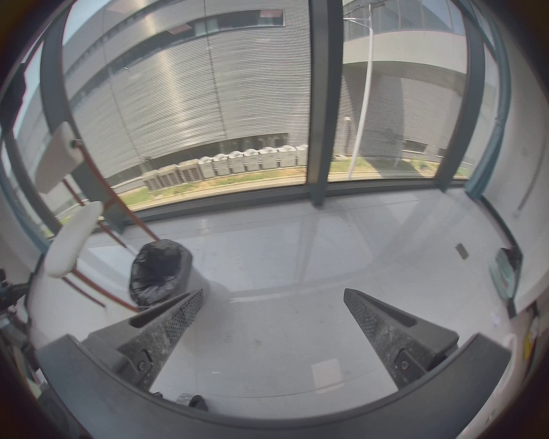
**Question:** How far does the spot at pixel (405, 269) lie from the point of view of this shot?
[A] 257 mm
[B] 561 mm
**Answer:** B

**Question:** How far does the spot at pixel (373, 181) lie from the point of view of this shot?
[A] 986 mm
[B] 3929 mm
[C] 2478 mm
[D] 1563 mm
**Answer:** A

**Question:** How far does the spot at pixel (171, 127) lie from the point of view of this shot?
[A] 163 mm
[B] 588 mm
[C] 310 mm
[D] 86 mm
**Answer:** B

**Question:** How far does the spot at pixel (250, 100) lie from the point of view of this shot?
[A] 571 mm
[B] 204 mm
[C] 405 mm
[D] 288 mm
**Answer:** A

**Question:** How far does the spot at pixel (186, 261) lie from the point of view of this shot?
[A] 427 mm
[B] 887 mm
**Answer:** A

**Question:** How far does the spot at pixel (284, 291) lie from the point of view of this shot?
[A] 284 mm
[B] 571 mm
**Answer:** B

